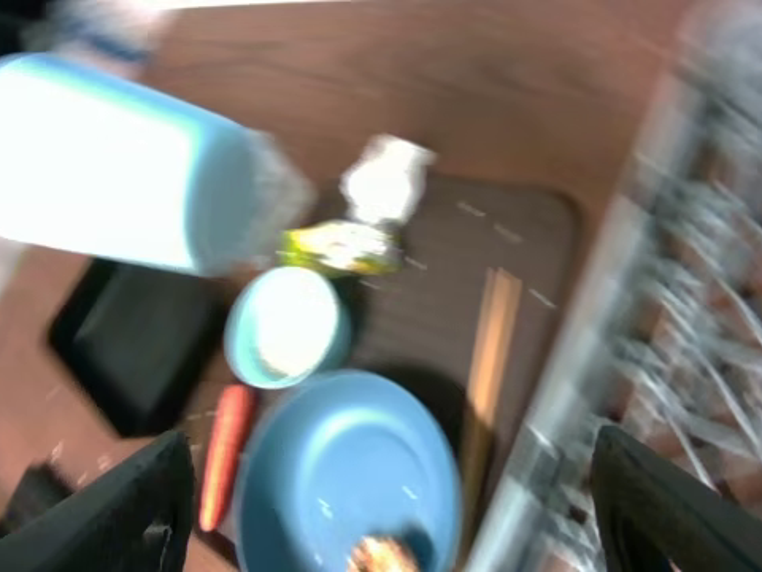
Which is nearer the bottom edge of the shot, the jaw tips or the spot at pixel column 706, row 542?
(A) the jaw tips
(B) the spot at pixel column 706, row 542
(B) the spot at pixel column 706, row 542

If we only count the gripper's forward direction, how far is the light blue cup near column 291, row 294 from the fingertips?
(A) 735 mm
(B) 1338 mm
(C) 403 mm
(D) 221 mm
(C) 403 mm

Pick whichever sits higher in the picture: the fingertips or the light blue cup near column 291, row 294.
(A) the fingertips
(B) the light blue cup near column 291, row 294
(B) the light blue cup near column 291, row 294

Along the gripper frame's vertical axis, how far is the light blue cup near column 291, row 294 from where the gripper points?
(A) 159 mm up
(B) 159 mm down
(B) 159 mm down

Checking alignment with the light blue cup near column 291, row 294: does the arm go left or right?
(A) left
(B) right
(A) left

